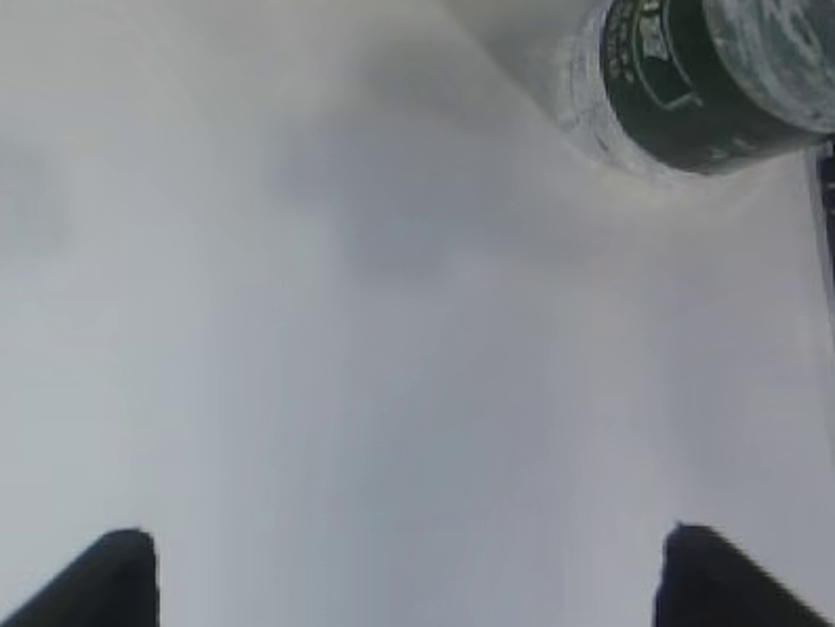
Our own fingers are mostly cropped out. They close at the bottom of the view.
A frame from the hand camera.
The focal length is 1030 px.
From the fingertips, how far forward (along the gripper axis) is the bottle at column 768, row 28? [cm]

10.0 cm or so.

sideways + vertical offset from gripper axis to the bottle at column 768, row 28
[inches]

It's 2.7 in right and 2.2 in up in the gripper's frame.

